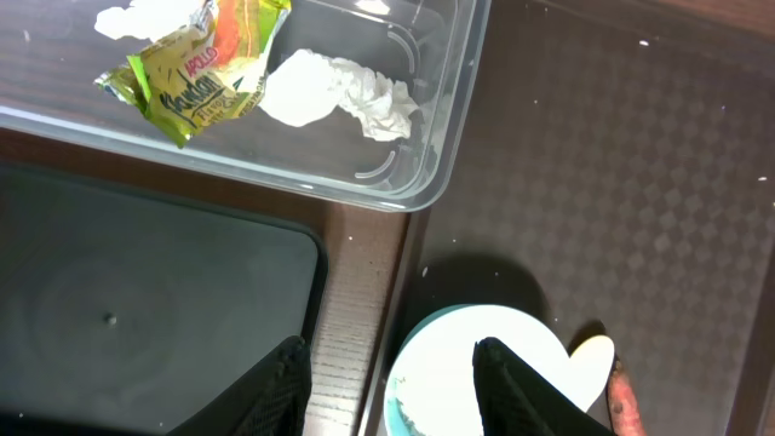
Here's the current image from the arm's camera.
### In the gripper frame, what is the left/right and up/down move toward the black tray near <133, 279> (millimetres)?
The alignment correction needed for the black tray near <133, 279> in the tool frame is 171 mm to the left and 78 mm down.

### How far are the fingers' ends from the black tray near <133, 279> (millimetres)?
Looks like 237 mm.

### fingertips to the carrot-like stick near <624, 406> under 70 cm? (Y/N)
Y.

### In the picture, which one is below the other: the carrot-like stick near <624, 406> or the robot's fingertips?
In the picture, the carrot-like stick near <624, 406> is below the robot's fingertips.

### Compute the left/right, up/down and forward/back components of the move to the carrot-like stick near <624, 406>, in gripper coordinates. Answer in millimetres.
The fingertips will meet the carrot-like stick near <624, 406> after a gripper-frame move of 172 mm to the right, 176 mm down and 125 mm forward.

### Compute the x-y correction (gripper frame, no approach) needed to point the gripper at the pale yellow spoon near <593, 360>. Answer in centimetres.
The in-plane displacement from the gripper axis to the pale yellow spoon near <593, 360> amounts to 15.2 cm to the right and 15.0 cm down.

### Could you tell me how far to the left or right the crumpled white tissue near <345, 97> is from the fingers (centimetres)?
Roughly 2.7 cm to the left for the crumpled white tissue near <345, 97>.

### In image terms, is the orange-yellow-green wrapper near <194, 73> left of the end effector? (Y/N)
Y.

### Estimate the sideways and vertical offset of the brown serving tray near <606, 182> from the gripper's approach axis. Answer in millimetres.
The alignment correction needed for the brown serving tray near <606, 182> in the gripper's frame is 161 mm to the right and 32 mm down.

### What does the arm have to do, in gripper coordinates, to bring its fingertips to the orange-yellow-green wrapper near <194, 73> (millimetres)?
The TCP reaches the orange-yellow-green wrapper near <194, 73> after a tool-frame translation of 107 mm to the left, 50 mm up and 157 mm forward.

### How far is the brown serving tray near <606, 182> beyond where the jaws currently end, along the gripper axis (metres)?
Around 0.204 m forward.

